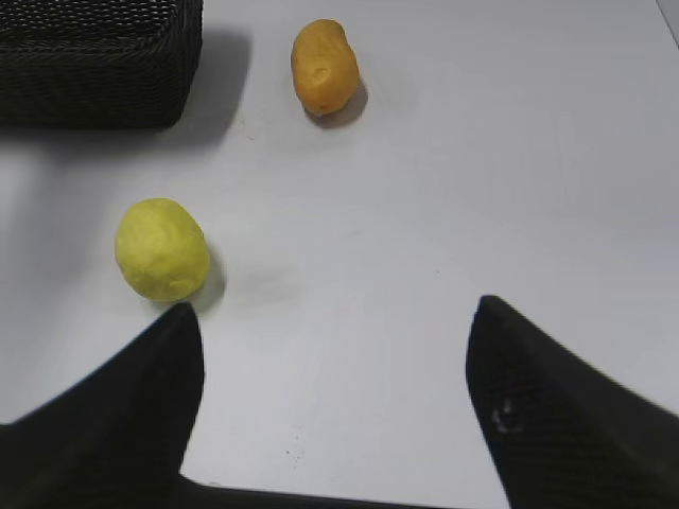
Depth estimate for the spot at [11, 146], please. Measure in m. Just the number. 0.527
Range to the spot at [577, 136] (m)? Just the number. 0.472
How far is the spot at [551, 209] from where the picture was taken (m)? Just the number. 0.424
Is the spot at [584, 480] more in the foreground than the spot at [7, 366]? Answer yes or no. yes
